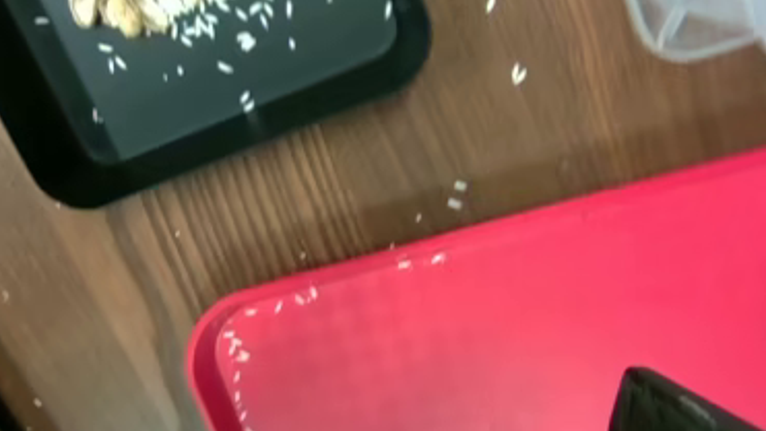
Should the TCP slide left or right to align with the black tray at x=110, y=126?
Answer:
From the hand's current position, the black tray at x=110, y=126 is to the left.
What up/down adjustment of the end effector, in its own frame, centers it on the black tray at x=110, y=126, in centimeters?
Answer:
In the gripper's frame, the vertical correction needed to align with the black tray at x=110, y=126 is 5.7 cm down.
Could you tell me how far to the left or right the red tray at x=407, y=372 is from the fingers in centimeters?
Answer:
Measured sideways from the fingers, the position of the red tray at x=407, y=372 is 6.3 cm to the right.
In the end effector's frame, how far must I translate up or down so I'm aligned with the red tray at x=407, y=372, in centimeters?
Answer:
The gripper's vertical error to the red tray at x=407, y=372, expressed in its own frame, is 19.0 cm down.
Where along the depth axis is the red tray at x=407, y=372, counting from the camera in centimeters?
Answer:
The red tray at x=407, y=372 has a depth from the camera of 36.6 cm.
